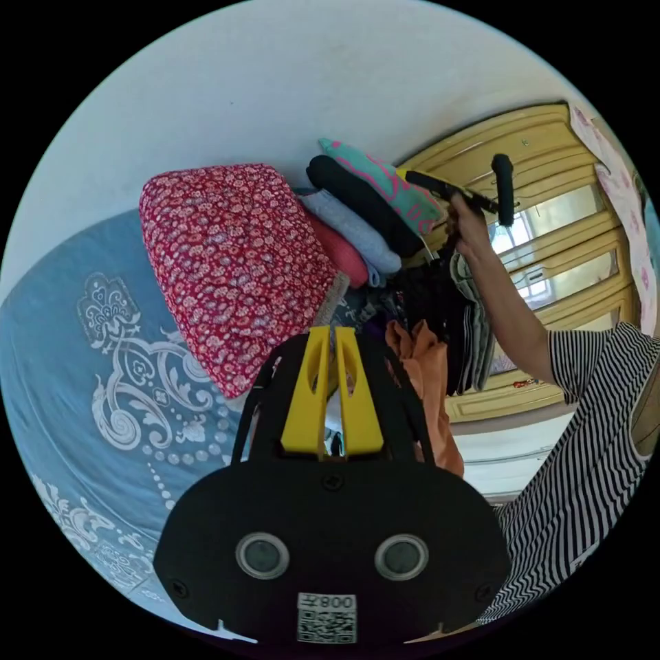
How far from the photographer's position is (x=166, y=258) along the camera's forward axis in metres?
0.457

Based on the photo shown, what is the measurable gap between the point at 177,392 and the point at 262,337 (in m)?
0.427

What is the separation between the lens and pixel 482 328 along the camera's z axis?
3.640 ft

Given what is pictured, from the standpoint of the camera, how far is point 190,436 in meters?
0.569

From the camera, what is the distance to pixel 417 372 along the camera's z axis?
694mm

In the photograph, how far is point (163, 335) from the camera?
598 mm

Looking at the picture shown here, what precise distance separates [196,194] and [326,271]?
2.126ft

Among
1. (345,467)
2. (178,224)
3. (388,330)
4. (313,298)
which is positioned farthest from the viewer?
(388,330)

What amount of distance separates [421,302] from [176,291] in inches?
59.37

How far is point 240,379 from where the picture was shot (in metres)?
0.599

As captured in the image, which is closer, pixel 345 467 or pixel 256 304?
pixel 345 467

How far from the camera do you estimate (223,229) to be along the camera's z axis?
0.536 m

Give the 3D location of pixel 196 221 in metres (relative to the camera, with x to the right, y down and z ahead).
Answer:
(-0.450, -0.380, 0.477)

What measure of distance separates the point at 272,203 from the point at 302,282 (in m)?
0.371

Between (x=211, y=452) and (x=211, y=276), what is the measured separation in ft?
2.201

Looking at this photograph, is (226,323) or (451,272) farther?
(451,272)

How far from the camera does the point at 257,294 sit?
24.55 inches

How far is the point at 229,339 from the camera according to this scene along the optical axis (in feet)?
1.910

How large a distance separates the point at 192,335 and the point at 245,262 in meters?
0.304

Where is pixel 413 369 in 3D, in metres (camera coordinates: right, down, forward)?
(0.317, 0.131, 0.709)

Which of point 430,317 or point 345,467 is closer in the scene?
point 345,467

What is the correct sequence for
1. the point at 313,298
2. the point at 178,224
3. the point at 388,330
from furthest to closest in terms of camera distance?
the point at 388,330
the point at 313,298
the point at 178,224

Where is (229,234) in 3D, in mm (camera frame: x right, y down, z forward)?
(-348, -343, 550)
